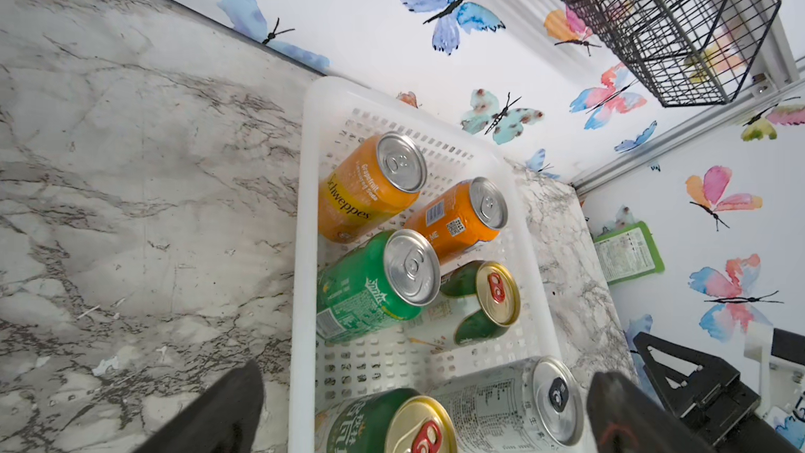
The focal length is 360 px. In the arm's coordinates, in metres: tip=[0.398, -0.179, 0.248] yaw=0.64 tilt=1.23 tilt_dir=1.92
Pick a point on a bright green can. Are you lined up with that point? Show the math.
Bright green can: at (375, 290)
Spot straight below the gripper: (205, 442)
Offset right in the picture ≈ 0.053 m
Offset up in the picture ≈ 0.076 m
Picture right, in the arm's axes = (cos(yaw), sin(yaw)) = (cos(0.64), sin(0.64)) = (0.802, 0.597)
Picture up, in the arm's axes = (-sin(yaw), cos(yaw)) = (-0.597, 0.802)
Move = offset right × picture right + offset up × picture up = 0.053 × (0.802, 0.597) + 0.076 × (-0.597, 0.802) = (-0.003, 0.093) m
New position = tip + move = (0.398, -0.179) + (-0.003, 0.093) = (0.395, -0.086) m
Length of the move = √((-0.003)² + 0.093²) = 0.093 m
Lined up (within 0.02 m)? 0.093 ≥ 0.02, so no
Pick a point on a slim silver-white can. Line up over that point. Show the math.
Slim silver-white can: at (515, 408)
Spot straight below the gripper: (205, 442)
Offset right in the picture ≈ 0.157 m
Offset up in the picture ≈ 0.018 m
Picture right, in the arm's axes = (cos(yaw), sin(yaw)) = (cos(0.64), sin(0.64)) = (0.802, 0.597)
Picture up, in the arm's axes = (-sin(yaw), cos(yaw)) = (-0.597, 0.802)
Move = offset right × picture right + offset up × picture up = 0.157 × (0.802, 0.597) + 0.018 × (-0.597, 0.802) = (0.115, 0.108) m
New position = tip + move = (0.398, -0.179) + (0.115, 0.108) = (0.513, -0.071) m
Length of the move = √(0.115² + 0.108²) = 0.158 m
Lined up already (within 0.02 m)? 0.158 ≥ 0.02, so no
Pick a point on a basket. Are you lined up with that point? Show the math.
Basket: at (340, 371)
Spot straight below the gripper: (205, 442)
Offset right in the picture ≈ 0.090 m
Offset up in the picture ≈ 0.052 m
Picture right, in the arm's axes = (cos(yaw), sin(yaw)) = (cos(0.64), sin(0.64)) = (0.802, 0.597)
Picture up, in the arm's axes = (-sin(yaw), cos(yaw)) = (-0.597, 0.802)
Move = offset right × picture right + offset up × picture up = 0.090 × (0.802, 0.597) + 0.052 × (-0.597, 0.802) = (0.041, 0.095) m
New position = tip + move = (0.398, -0.179) + (0.041, 0.095) = (0.439, -0.084) m
Length of the move = √(0.041² + 0.095²) = 0.103 m
Lined up (within 0.02 m)? 0.103 ≥ 0.02, so no
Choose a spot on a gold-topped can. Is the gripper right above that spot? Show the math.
Gold-topped can: at (399, 422)
Spot straight below the gripper: (205, 442)
Offset right in the picture ≈ 0.069 m
Offset up in the picture ≈ 0.006 m
Picture right, in the arm's axes = (cos(yaw), sin(yaw)) = (cos(0.64), sin(0.64)) = (0.802, 0.597)
Picture up, in the arm's axes = (-sin(yaw), cos(yaw)) = (-0.597, 0.802)
Move = offset right × picture right + offset up × picture up = 0.069 × (0.802, 0.597) + 0.006 × (-0.597, 0.802) = (0.052, 0.046) m
New position = tip + move = (0.398, -0.179) + (0.052, 0.046) = (0.450, -0.133) m
Length of the move = √(0.052² + 0.046²) = 0.069 m
Lined up (within 0.02 m)? 0.069 ≥ 0.02, so no
